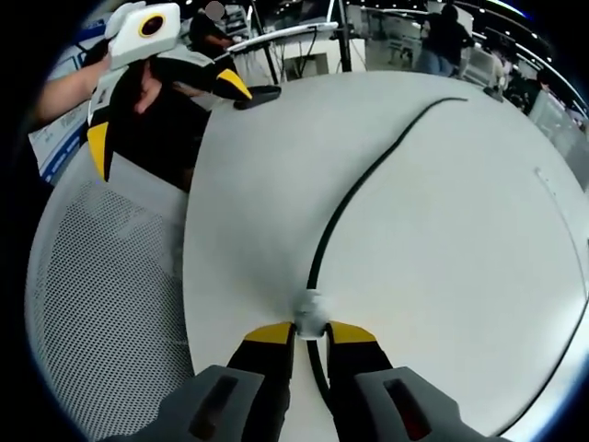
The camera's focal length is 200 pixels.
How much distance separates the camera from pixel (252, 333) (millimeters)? approx. 87 millimeters
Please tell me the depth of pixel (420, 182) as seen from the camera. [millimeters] approx. 167 millimeters
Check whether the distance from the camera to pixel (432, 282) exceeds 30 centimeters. nope
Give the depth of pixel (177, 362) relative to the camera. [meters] approx. 0.13 meters
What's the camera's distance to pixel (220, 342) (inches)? approx. 5 inches
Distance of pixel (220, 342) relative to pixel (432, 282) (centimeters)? approx. 17 centimeters
